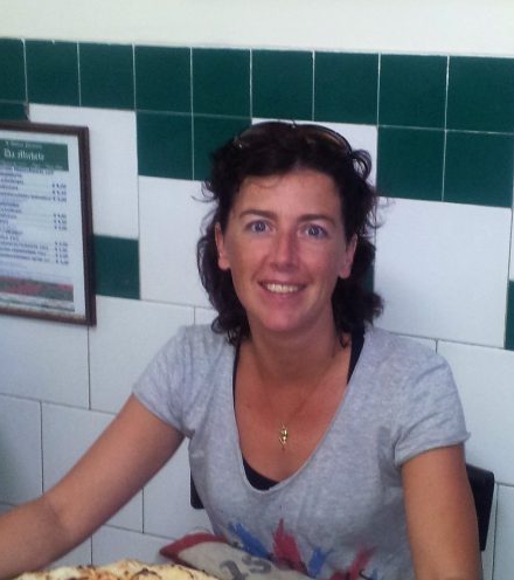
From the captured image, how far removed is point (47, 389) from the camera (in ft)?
7.42

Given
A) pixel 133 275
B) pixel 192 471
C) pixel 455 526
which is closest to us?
pixel 455 526

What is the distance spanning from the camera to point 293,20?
184 centimetres

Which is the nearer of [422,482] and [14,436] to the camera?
[422,482]

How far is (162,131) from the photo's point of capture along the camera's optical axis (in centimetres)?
200

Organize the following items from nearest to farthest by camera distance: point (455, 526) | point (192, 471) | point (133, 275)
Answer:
point (455, 526), point (192, 471), point (133, 275)

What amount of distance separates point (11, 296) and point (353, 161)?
93 cm

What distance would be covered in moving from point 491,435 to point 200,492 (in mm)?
512

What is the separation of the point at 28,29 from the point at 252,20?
0.51m

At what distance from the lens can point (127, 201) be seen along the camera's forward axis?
6.80 feet

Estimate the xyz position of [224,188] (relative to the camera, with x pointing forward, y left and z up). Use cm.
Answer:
(163, 5, 16)

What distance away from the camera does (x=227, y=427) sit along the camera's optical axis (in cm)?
166

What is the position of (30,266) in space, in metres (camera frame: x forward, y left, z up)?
(2.20, 0.47, 0.05)

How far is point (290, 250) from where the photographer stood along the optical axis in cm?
154

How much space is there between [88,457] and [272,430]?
0.29 m

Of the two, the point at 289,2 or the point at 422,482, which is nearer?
the point at 422,482

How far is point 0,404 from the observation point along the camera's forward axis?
232 cm

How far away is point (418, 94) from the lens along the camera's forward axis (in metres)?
1.76

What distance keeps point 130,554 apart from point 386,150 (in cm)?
104

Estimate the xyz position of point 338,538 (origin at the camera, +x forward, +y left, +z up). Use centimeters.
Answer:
(160, -12, -37)

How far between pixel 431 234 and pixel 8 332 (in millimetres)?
975

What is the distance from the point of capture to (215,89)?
193 centimetres

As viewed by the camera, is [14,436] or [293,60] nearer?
[293,60]
